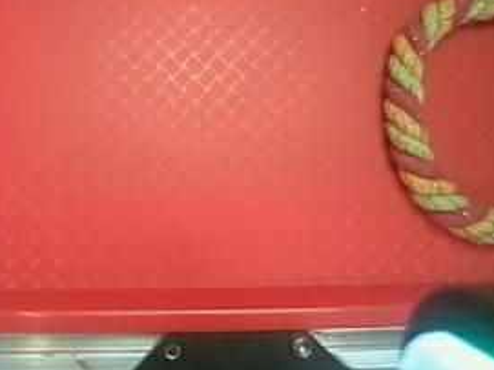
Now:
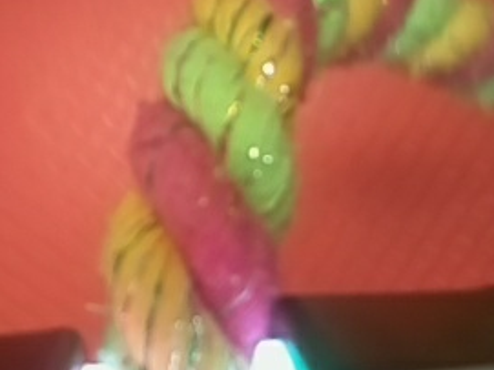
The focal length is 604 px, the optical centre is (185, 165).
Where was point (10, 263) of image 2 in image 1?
[146, 119]
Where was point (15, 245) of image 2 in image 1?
[153, 106]
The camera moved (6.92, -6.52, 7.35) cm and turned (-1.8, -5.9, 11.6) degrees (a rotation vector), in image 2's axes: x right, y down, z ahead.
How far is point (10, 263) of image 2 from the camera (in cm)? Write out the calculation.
In image 1: (146, 119)
Lens distortion: small
With the camera's turn undone = (146, 119) rotated by (1.8, 5.9, -11.6) degrees = (197, 103)
Disparity in x = 197 − 10 = 187 px
Pixels from centre = 197 − 185 = 12 px
Depth = (focal length × move right − pixels from centre × move ahead) ÷ disparity = (604 × 6.92 − 12 × 7.35) ÷ 187 = (4179.68 − 88.2) ÷ 187 = 4091.48 ÷ 187 = 21.9 cm
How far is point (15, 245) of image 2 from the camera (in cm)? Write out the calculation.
In image 1: (153, 106)
Lens distortion: small
With the camera's turn undone = (153, 106) rotated by (1.8, 5.9, -11.6) degrees = (202, 88)
Disparity in x = 202 − 15 = 187 px
Pixels from centre = 202 − 185 = 17 px
Depth = (focal length × move right − pixels from centre × move ahead) ÷ disparity = (604 × 6.92 − 17 × 7.35) ÷ 187 = (4179.68 − 124.95) ÷ 187 = 4054.73 ÷ 187 = 21.7 cm
